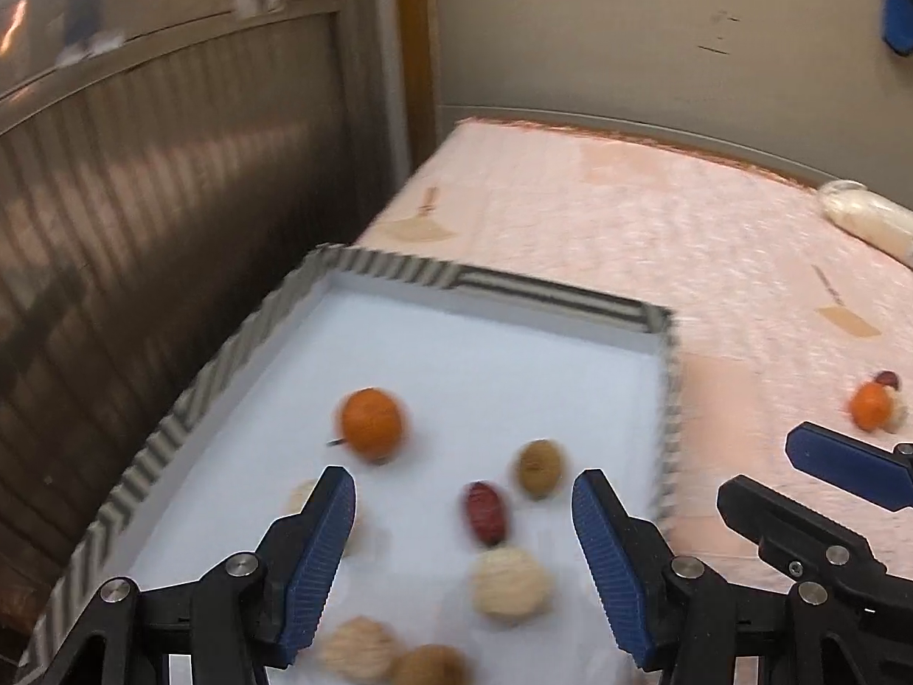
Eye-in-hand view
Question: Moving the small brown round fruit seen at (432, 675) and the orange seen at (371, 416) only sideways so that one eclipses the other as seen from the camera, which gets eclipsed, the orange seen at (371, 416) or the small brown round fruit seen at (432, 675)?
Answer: the orange

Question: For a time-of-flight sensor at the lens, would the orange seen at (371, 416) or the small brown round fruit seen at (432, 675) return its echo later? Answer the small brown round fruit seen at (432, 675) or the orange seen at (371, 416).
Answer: the orange

